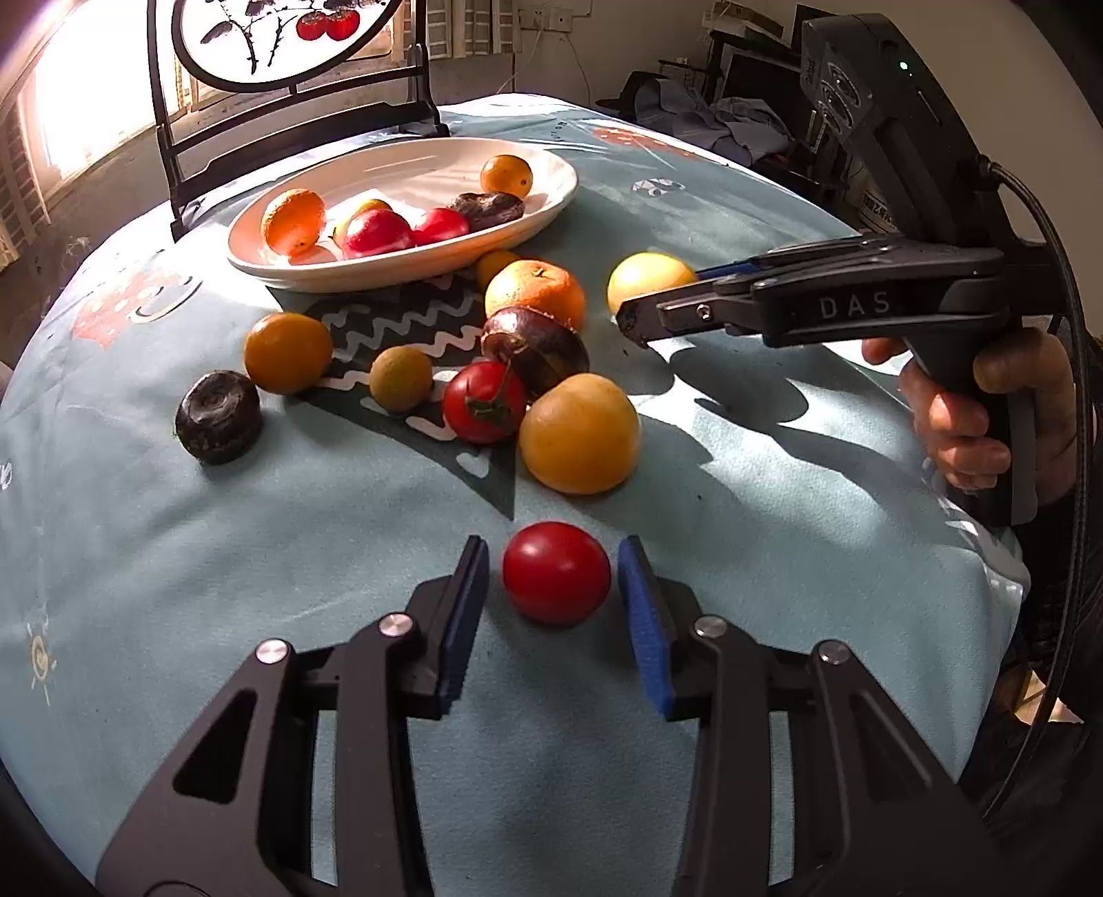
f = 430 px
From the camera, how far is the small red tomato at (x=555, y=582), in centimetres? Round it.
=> Its depth is about 10 centimetres.
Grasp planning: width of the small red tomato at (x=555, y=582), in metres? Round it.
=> 0.03 metres wide.
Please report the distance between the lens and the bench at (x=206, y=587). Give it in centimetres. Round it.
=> Estimated at 11 centimetres.
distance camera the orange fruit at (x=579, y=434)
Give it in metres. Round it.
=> It's 0.12 metres away.
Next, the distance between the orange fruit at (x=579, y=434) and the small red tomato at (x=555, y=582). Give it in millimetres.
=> That's roughly 43 millimetres.
